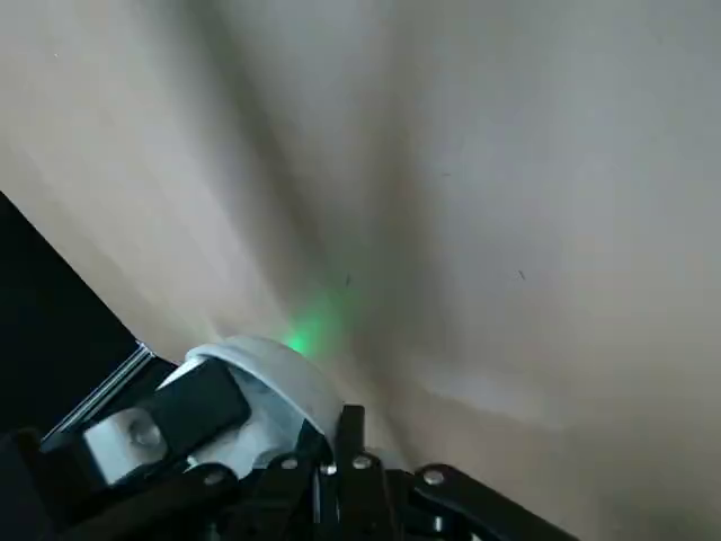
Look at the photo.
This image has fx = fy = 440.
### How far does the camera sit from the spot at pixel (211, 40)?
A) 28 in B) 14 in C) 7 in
B

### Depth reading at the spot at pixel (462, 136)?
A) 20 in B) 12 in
B

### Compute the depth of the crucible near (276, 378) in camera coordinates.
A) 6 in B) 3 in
A

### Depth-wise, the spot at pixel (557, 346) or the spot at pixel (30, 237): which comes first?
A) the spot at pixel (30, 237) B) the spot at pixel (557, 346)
B

